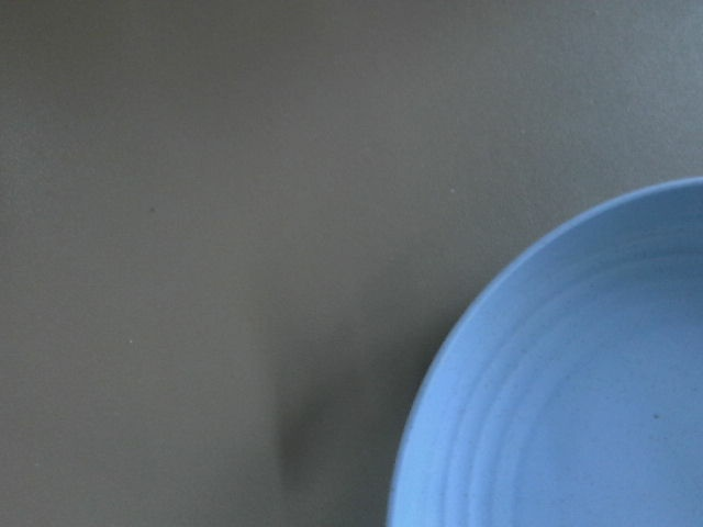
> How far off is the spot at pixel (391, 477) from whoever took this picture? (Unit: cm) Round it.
It's 18 centimetres away.
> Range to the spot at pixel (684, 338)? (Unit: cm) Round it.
It's about 18 centimetres away.
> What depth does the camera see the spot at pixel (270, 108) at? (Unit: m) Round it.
0.19 metres, roughly.
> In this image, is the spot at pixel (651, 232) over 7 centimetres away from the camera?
Yes.
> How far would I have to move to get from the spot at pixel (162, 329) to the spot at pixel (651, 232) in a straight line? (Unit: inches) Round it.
It comes to 7 inches.
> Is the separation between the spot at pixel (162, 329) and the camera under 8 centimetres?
No.
